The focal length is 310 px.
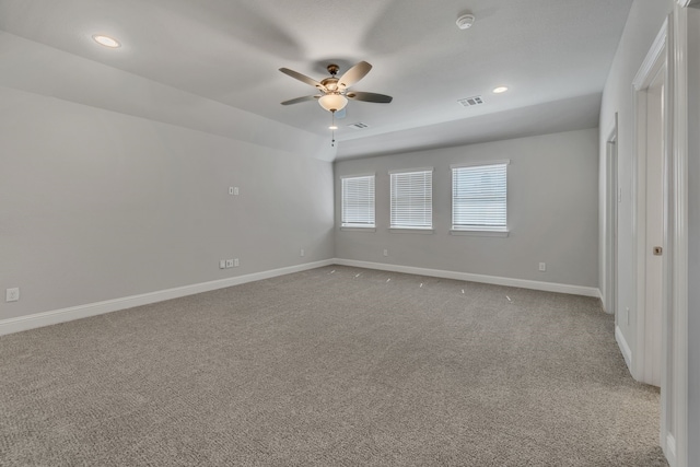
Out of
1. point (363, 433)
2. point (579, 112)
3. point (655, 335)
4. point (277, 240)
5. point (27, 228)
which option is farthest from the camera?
point (277, 240)

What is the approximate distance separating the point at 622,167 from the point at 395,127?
3379 millimetres

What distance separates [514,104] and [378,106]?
1.85m

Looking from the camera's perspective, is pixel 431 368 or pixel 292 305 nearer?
pixel 431 368

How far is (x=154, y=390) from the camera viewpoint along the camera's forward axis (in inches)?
84.5

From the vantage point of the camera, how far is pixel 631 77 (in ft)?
7.64

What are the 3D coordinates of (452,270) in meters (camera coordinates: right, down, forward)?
(1.93, 0.70, 5.85)

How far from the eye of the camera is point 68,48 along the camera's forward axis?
289 centimetres

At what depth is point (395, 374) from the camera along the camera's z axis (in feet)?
7.75

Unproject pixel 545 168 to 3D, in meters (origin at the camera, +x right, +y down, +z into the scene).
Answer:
(3.08, -1.02, 4.90)

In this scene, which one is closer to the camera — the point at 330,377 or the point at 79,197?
the point at 330,377

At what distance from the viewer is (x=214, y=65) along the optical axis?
10.4ft

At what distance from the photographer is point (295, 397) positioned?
2062 millimetres

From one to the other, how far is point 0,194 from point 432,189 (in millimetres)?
5938

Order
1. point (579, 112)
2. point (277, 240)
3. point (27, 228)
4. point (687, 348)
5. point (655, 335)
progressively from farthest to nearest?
point (277, 240)
point (579, 112)
point (27, 228)
point (655, 335)
point (687, 348)

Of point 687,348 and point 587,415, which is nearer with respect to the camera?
point 687,348

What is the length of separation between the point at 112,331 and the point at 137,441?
2.10 m

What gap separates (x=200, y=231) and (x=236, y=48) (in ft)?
9.66

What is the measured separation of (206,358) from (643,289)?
3.35 m

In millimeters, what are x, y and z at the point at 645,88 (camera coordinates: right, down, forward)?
(2020, -993, 2119)

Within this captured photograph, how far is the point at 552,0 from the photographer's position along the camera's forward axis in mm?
2223

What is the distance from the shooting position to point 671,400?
58.5 inches

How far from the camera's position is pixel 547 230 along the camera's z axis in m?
4.92
